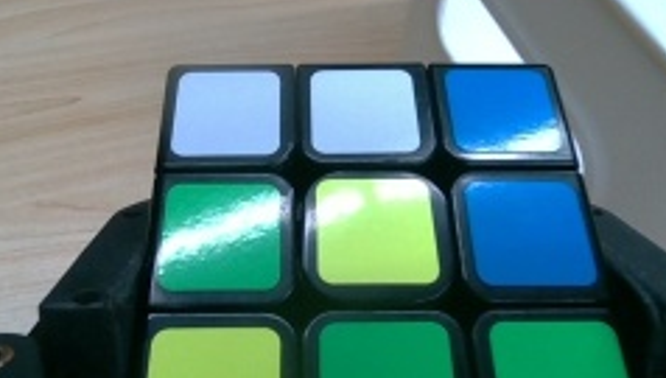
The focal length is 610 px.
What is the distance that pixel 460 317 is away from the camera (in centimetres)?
7.7

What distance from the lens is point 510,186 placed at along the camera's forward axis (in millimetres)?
87

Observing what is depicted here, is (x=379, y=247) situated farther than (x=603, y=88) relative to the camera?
No

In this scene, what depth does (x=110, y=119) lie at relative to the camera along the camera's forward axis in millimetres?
285

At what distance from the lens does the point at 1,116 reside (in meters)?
0.276

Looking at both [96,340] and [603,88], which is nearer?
[96,340]

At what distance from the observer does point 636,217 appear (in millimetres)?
150

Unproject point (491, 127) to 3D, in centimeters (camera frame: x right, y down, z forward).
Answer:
(2.3, -0.9, 9.2)

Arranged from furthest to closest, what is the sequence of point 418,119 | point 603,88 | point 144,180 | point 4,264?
point 144,180
point 4,264
point 603,88
point 418,119

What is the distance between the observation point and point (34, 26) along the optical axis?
312 mm

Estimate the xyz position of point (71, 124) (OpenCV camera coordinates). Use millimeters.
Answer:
(-123, -30, 279)

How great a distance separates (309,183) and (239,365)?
29 millimetres

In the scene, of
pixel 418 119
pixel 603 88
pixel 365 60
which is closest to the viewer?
pixel 418 119

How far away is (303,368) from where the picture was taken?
0.071 meters

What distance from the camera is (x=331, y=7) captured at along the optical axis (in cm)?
35.6

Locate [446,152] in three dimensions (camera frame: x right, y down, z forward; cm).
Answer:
(1.6, -0.5, 8.9)

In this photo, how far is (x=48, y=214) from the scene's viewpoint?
9.87 inches

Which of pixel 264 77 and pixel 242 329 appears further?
pixel 264 77

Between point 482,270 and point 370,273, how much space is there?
0.047 feet

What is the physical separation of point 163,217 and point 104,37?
0.872 ft

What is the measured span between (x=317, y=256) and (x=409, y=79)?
34 mm

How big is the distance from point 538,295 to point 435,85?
36 mm

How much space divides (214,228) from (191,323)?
0.014m
